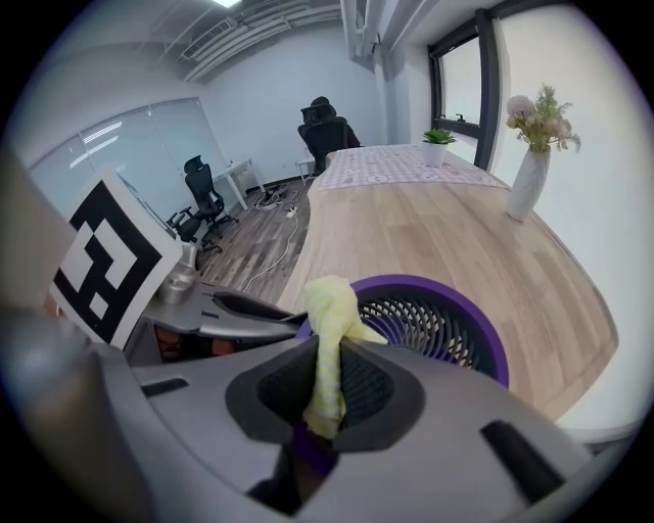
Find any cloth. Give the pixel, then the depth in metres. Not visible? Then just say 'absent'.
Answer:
(329, 326), 0.10 m
